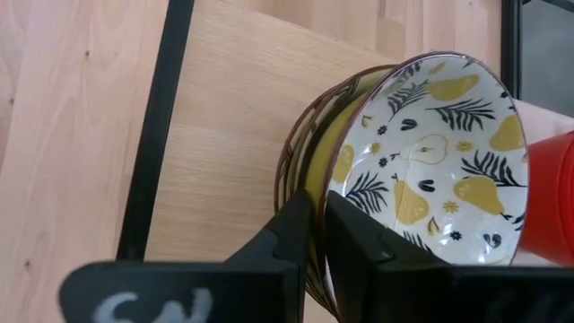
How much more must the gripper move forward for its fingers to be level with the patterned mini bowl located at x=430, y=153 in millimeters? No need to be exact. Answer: 46
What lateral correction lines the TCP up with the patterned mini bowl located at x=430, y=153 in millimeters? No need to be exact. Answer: 63 to the right
